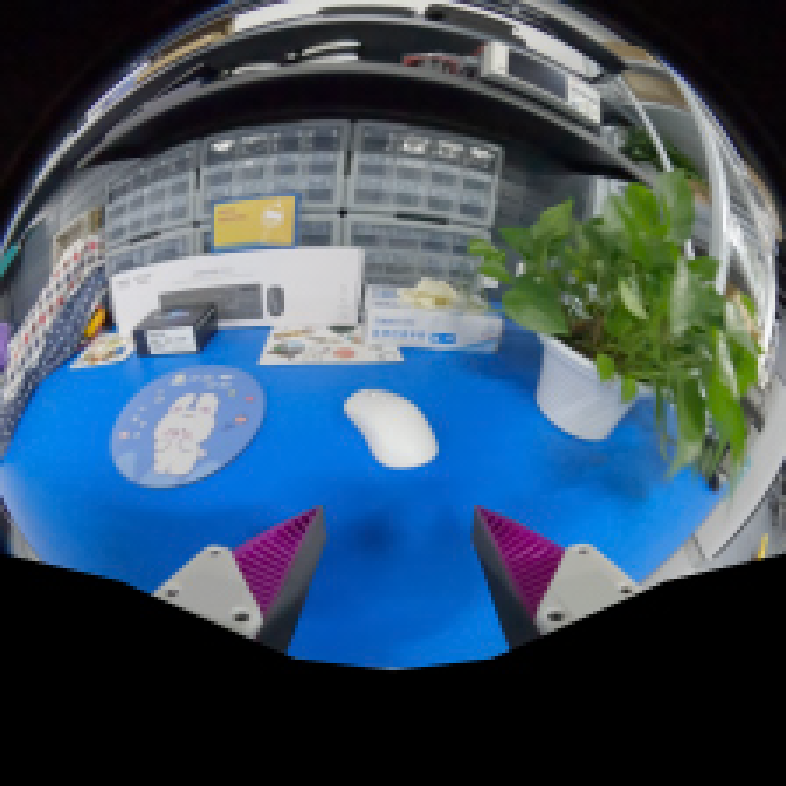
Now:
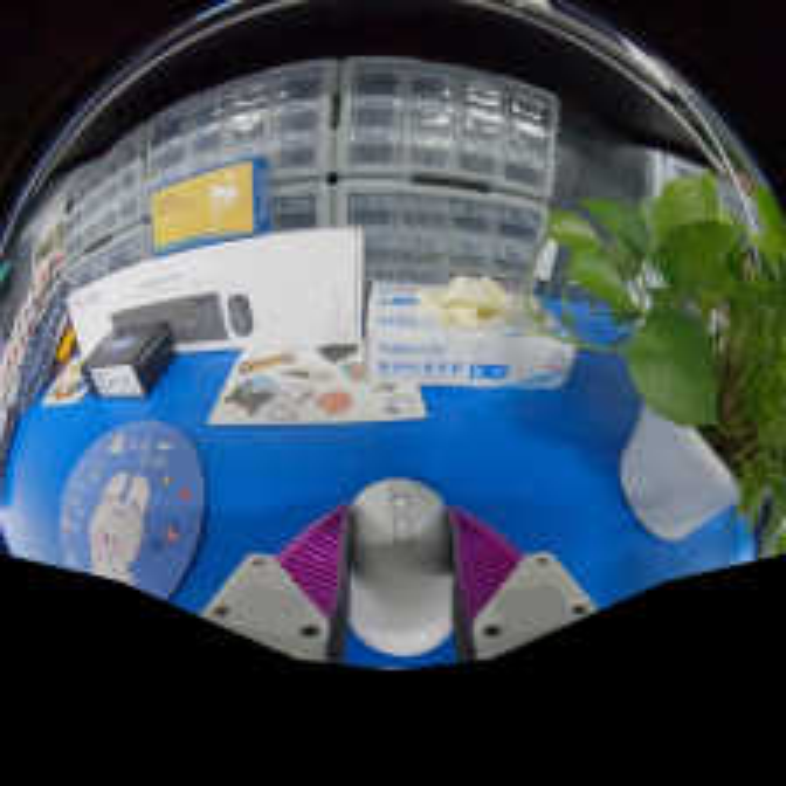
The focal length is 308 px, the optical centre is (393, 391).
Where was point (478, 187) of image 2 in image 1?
[440, 221]
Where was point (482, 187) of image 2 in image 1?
[443, 221]
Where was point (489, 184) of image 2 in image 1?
[447, 218]
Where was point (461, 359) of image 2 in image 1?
[424, 329]
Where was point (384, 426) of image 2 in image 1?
[376, 366]
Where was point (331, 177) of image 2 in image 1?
[342, 211]
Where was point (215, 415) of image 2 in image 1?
[263, 360]
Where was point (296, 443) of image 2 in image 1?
[323, 373]
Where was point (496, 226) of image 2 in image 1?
[451, 247]
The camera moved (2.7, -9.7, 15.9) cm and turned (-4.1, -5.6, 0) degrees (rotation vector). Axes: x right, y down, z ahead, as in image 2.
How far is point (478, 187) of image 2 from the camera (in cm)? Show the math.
In image 1: (440, 221)
Lens distortion: too large to triangulate
Estimated depth ≈ 30.5 cm
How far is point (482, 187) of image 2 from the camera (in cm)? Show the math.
In image 1: (443, 221)
Lens distortion: too large to triangulate
Estimated depth ≈ 30.5 cm
